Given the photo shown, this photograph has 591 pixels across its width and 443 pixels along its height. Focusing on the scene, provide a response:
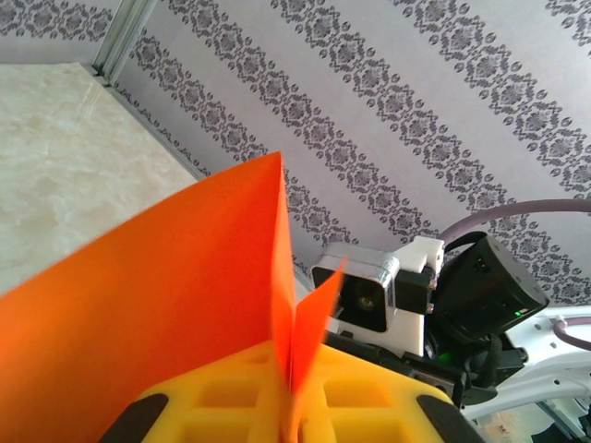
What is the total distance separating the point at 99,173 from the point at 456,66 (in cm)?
58.6

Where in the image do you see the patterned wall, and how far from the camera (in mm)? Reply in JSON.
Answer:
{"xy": [462, 111], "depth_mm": 605}

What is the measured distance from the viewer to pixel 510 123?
592 millimetres

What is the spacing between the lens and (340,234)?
765 mm

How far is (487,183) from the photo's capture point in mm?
639

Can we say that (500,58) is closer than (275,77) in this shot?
Yes

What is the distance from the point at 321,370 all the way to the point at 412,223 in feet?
2.230

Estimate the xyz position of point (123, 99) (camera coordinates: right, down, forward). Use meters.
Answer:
(-0.348, -0.263, 0.756)

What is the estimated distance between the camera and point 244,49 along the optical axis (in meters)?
0.669

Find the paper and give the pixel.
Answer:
(166, 277)

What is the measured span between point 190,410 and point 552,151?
71.1cm

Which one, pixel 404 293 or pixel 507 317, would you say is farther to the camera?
pixel 507 317

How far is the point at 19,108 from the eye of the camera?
51.9cm

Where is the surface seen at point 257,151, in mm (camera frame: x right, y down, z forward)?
(-66, -149, 744)

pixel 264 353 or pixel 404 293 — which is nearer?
pixel 264 353

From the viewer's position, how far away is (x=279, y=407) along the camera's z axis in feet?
0.202

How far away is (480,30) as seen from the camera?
55.5 cm

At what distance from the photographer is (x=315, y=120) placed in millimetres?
684

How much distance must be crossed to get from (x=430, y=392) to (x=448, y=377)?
147 mm
